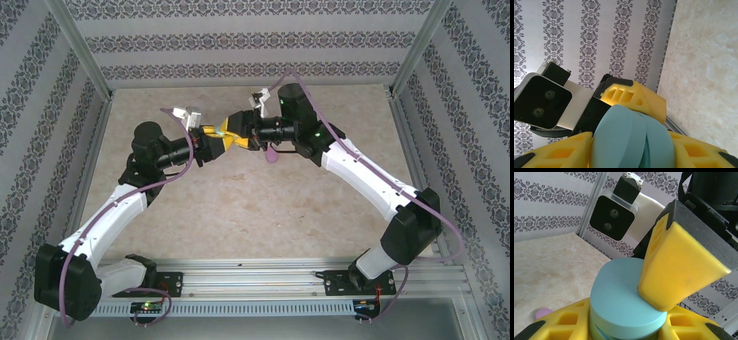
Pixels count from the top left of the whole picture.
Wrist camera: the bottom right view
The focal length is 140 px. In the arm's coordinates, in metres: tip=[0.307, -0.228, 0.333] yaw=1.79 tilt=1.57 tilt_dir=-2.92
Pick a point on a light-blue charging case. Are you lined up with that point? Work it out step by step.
Light-blue charging case: pixel (622, 298)
Spot straight below the gripper: (624, 307)
Gap right in the picture ≈ -0.011 m
Gap up in the picture ≈ -0.016 m (measured in the arm's xy plane; from this camera angle, the point appears above the landing spot)
Picture right, in the arm's axes = (cos(yaw), sin(yaw)) = (cos(1.79), sin(1.79)) = (-0.217, 0.976)
Picture up, in the arm's axes = (-sin(yaw), cos(yaw)) = (-0.976, -0.217)
Move = gap right × picture right + gap up × picture up = -0.011 × (-0.217, 0.976) + (-0.016) × (-0.976, -0.217) = (0.018, -0.007) m
Target = tip + move = (0.307, -0.228) + (0.018, -0.007) = (0.325, -0.235) m
Length of the move = √(0.018² + (-0.007)²) = 0.019 m
Lined up (within 0.02 m)? 0.019 < 0.02, so yes
